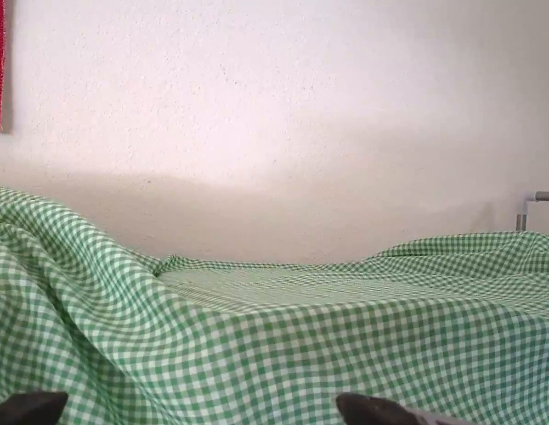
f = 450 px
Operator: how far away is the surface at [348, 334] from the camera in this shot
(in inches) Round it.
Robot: 8 inches
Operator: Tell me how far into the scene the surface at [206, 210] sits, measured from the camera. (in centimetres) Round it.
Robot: 53 centimetres
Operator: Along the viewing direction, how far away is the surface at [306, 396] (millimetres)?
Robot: 192 millimetres
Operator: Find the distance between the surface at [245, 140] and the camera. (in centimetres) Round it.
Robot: 55 centimetres
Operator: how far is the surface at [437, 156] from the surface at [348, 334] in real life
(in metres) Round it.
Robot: 0.50 metres
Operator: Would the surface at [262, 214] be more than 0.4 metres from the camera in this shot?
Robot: Yes
